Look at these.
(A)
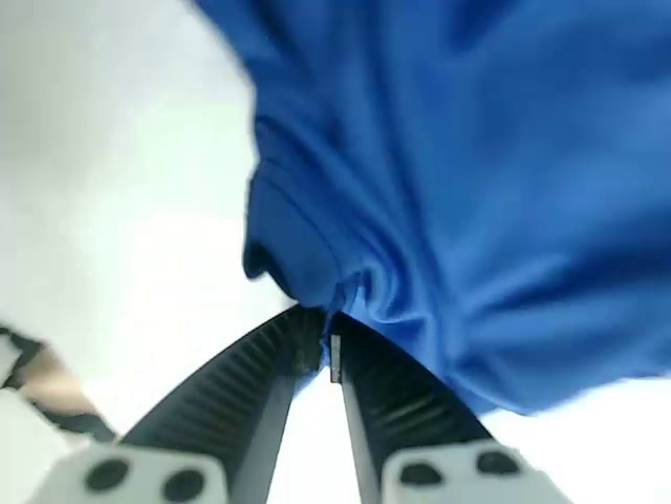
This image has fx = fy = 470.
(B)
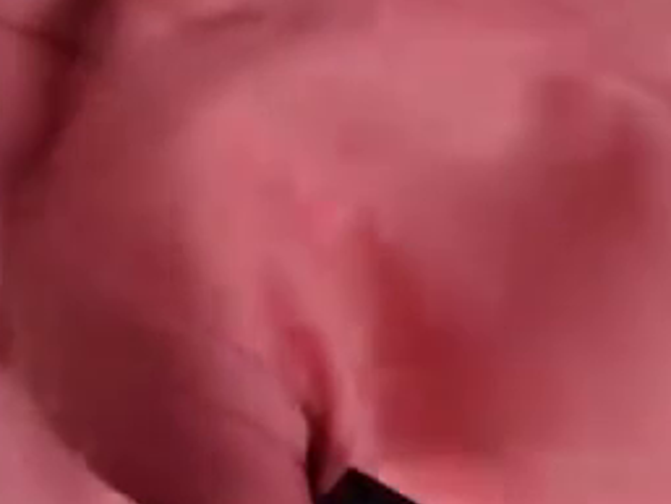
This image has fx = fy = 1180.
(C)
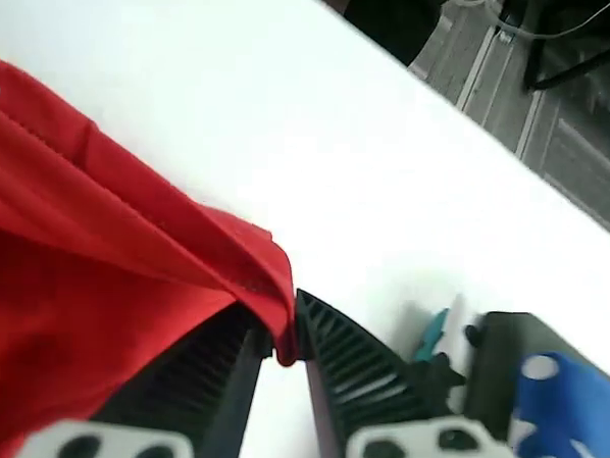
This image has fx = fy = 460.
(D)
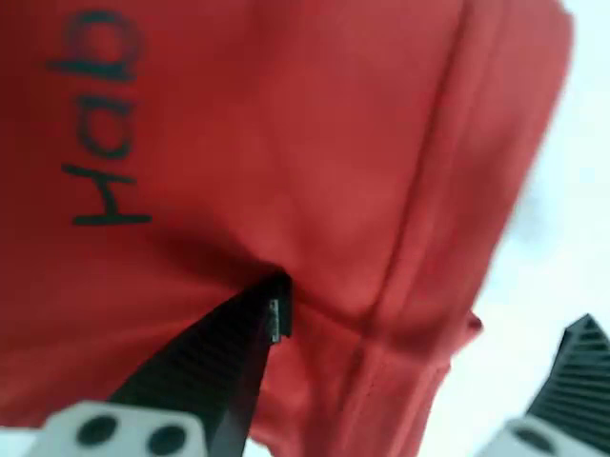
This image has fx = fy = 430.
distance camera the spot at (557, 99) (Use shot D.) The camera is 0.10 metres from the spot at (557, 99).
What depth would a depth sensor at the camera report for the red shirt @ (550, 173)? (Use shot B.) Somewhere near 0.13 metres.
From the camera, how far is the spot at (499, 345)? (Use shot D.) I'd estimate 0.15 metres.
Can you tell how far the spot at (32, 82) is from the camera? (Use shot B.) Somewhere near 0.12 metres.
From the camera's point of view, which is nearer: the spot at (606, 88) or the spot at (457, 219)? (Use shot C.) The spot at (457, 219) is in front.
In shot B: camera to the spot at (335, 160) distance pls It's roughly 0.13 metres from the lens.
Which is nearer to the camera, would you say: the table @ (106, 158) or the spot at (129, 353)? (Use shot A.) The nearer one is the table @ (106, 158).
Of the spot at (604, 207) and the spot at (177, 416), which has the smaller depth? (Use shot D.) It's the spot at (177, 416).
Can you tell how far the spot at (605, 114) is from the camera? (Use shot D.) I'd estimate 0.10 metres.
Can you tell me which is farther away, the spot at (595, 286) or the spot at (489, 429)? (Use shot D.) I think the spot at (489, 429).
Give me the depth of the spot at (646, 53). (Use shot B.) The spot at (646, 53) sits about 0.13 metres away.
